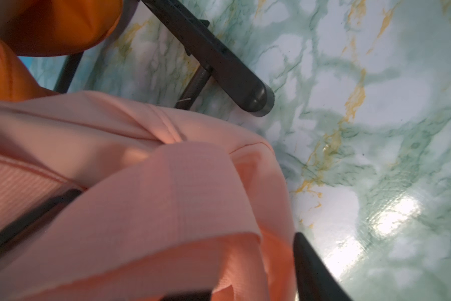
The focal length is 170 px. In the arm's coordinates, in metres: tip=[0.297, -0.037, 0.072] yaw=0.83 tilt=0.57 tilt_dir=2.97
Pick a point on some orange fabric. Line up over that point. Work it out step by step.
Orange fabric: pixel (59, 27)
Going straight down, the gripper lands at: (273, 207)
Error right in the image ~ -0.195 m
Error up in the image ~ 0.157 m
Image right, in the arm's axes = (cos(yaw), sin(yaw)) = (cos(0.83), sin(0.83)) = (0.675, 0.738)
Image up, in the arm's axes = (-sin(yaw), cos(yaw)) = (-0.738, 0.675)
Move = error right * image right + error up * image up = -0.195 * (0.675, 0.738) + 0.157 * (-0.738, 0.675) = (-0.247, -0.038) m
Target = tip + move = (0.297, -0.037) + (-0.247, -0.038) = (0.050, -0.075) m
Length of the move = sqrt((-0.247)**2 + (-0.038)**2) = 0.250 m
Lined up before moving (within 0.02 m)? 0.250 >= 0.02, so no
